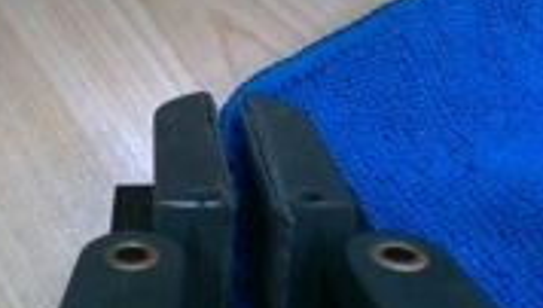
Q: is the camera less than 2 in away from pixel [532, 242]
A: no
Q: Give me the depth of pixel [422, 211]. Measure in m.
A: Close to 0.116 m.
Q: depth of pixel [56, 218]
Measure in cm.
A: Roughly 12.2 cm.
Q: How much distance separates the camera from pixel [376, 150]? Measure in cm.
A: Approximately 12.3 cm.
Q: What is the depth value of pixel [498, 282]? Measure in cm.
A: Maybe 10.9 cm.
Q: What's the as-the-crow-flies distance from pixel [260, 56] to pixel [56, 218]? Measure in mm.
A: They're about 56 mm apart.
